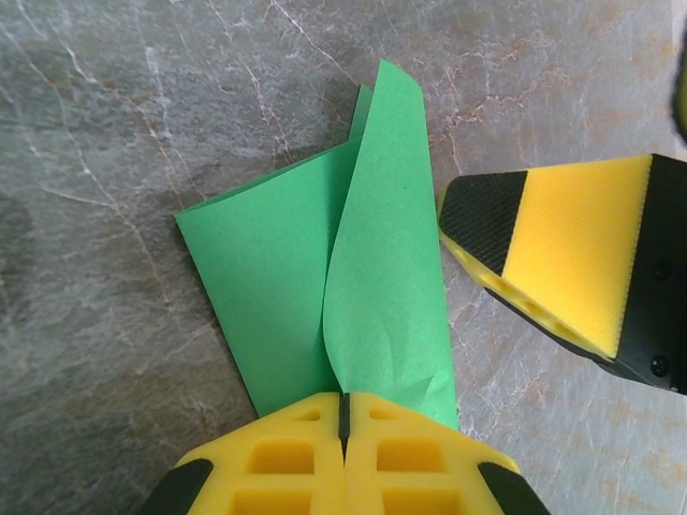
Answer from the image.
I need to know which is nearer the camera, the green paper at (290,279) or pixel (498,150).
green paper at (290,279)
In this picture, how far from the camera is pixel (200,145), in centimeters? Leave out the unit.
7.7
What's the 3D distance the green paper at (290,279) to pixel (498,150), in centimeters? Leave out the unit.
11.5
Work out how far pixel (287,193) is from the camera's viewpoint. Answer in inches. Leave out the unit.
3.3
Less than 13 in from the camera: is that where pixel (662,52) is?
no
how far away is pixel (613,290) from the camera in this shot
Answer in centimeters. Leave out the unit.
11.2
